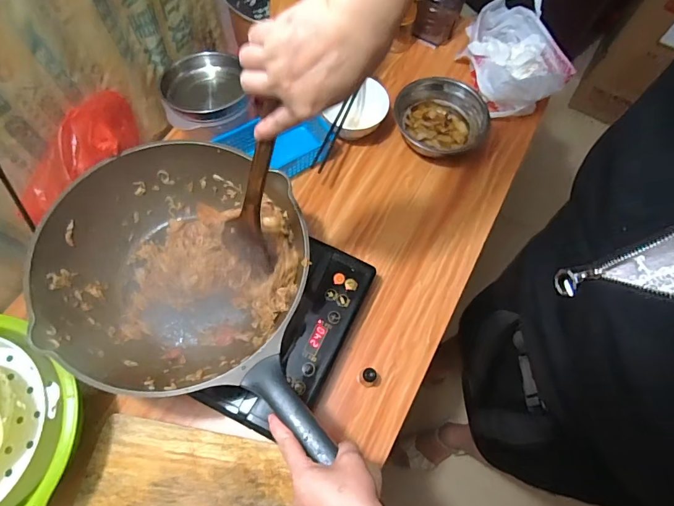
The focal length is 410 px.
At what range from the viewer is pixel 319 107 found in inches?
12.26

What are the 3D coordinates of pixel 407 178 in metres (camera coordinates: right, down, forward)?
(0.127, -0.135, 0.735)

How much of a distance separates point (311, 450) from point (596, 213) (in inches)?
12.56

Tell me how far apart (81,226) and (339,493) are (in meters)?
0.469

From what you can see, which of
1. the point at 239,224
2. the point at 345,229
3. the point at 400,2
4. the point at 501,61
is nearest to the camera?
the point at 400,2

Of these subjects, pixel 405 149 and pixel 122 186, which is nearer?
pixel 122 186

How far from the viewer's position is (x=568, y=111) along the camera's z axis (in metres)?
1.660

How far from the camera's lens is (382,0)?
0.882 ft

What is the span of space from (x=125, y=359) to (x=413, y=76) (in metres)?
0.735

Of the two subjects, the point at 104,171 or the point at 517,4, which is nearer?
the point at 104,171

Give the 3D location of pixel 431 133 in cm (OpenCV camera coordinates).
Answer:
(17.5, -22.1, 75.0)

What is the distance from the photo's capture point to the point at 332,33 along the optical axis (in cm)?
28.1

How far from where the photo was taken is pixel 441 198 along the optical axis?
71.6cm

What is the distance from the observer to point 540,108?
0.776 m

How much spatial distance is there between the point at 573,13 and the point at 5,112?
1.921 m

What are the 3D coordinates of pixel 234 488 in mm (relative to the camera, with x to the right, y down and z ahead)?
(-132, 301, 519)

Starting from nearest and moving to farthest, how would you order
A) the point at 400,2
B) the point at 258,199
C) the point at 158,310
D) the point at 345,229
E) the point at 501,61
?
the point at 400,2
the point at 258,199
the point at 158,310
the point at 345,229
the point at 501,61

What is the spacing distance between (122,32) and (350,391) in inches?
23.89

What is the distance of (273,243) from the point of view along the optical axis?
535 millimetres

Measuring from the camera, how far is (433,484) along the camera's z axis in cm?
121.1

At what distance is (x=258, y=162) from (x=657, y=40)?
151.3 centimetres

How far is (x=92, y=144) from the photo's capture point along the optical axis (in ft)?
1.811

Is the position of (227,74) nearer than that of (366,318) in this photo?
No
